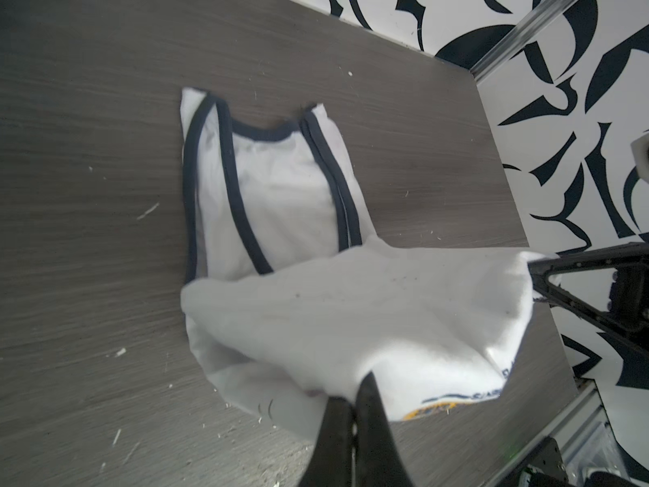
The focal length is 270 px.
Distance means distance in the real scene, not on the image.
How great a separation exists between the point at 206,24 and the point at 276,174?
205 millimetres

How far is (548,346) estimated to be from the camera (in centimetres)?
50.8

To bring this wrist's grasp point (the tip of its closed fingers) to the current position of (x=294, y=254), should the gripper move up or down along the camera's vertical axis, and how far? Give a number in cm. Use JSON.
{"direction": "up", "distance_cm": 3.7}

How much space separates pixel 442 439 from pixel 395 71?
1.921 feet

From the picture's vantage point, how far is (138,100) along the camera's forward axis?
29.6cm

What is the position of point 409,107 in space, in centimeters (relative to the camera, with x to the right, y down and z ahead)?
(16.6, -24.7, 50.8)

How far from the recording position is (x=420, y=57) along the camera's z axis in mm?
577

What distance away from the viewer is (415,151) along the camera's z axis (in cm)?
48.3

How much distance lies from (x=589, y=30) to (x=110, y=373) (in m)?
0.900

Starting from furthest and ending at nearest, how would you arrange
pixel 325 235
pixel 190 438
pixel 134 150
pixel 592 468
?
pixel 592 468 → pixel 325 235 → pixel 134 150 → pixel 190 438

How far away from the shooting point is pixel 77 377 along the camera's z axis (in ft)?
0.747

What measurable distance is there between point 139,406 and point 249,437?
95 millimetres

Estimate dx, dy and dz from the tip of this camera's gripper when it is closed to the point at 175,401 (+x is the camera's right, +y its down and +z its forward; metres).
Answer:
(-0.133, 0.078, 0.153)

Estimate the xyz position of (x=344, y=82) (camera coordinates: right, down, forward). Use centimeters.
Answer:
(3.6, -25.1, 44.6)

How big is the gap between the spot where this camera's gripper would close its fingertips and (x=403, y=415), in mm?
31

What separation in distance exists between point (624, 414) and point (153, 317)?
839mm

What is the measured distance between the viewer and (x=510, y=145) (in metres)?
0.640

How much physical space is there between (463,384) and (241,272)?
232 millimetres

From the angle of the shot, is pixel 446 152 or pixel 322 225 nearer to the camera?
pixel 322 225

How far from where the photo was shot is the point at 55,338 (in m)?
0.228

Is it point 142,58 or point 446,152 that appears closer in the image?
point 142,58

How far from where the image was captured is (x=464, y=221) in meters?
0.494

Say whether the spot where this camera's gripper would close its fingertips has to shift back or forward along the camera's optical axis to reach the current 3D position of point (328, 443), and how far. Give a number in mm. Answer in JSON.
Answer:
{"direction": "back", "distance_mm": 30}

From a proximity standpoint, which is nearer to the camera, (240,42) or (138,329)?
(138,329)

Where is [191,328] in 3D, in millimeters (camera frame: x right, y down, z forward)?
(-119, 71, 260)

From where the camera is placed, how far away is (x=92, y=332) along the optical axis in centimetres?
23.7

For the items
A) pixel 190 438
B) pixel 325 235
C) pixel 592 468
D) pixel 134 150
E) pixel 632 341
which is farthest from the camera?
pixel 592 468
